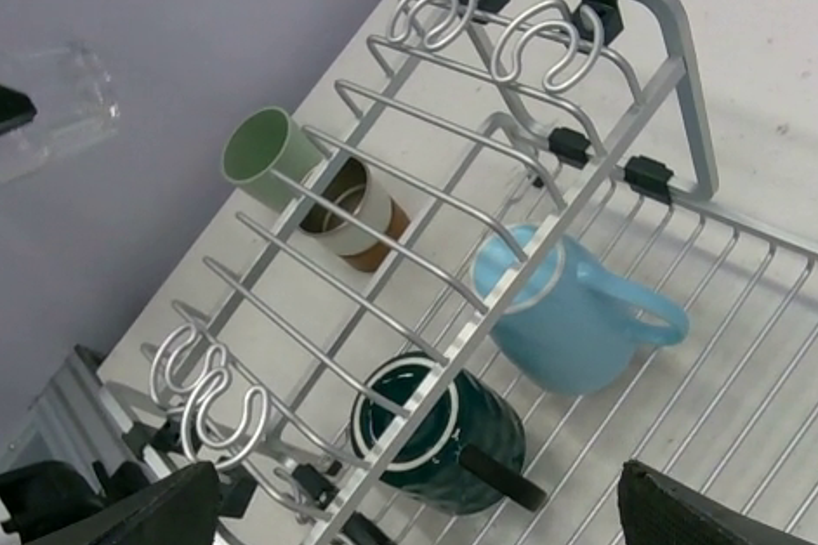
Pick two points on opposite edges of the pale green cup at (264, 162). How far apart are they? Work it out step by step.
True size ≈ 7.1 cm
Edge pixels: (245, 190), (294, 122)
Size in the image = √((294 - 245)² + (190 - 122)²) = 84 px
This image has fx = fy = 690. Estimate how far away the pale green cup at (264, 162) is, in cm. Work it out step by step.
Depth = focal length × true size / size in the image = 690 × 7.1 / 84 = 58.3 cm
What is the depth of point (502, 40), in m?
0.300
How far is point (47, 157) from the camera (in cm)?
41.8
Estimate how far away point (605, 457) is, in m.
0.468
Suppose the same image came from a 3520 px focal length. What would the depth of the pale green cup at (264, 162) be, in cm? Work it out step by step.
Depth = focal length × true size / size in the image = 3520 × 7.1 / 84 = 297.5 cm
